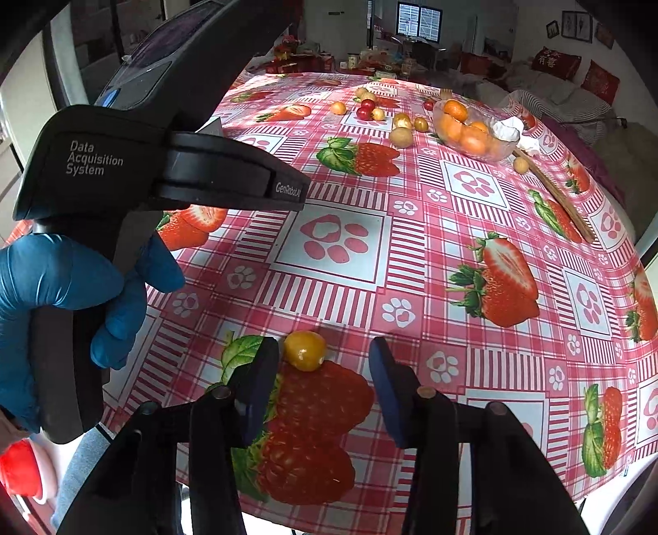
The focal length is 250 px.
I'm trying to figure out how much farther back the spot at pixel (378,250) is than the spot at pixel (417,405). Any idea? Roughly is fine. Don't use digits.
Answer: nine centimetres
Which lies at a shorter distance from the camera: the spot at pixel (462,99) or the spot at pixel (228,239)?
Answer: the spot at pixel (228,239)
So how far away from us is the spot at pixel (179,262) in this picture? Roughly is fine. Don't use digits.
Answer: sixteen centimetres
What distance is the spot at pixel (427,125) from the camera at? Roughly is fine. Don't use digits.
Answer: twenty-seven centimetres
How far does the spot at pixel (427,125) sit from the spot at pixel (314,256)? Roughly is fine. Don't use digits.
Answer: twenty-seven centimetres
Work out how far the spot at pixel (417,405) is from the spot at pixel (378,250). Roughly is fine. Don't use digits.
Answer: eleven centimetres
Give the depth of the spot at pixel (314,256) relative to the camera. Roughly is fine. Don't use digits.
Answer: sixteen centimetres
